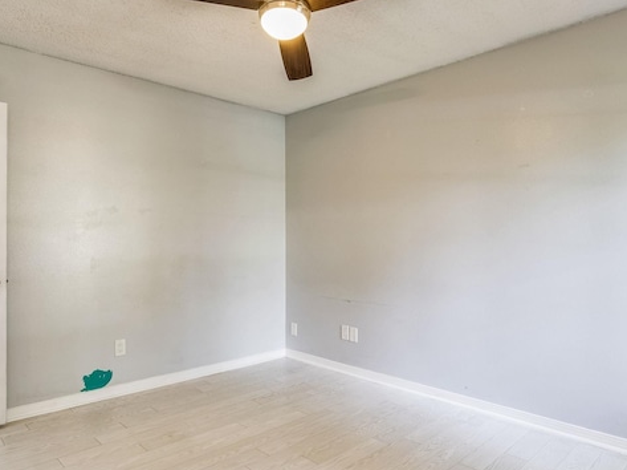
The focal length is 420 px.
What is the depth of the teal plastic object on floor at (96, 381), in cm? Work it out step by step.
Edges: (82, 381), (112, 375)
Real span ≈ 23.0 cm
Span in pixels = √((112 − 82)² + (381 − 375)²) = 31 px
Distance from the camera = focal length × real span ÷ span in pixels = 420 × 23.0 ÷ 31 = 311.6 cm
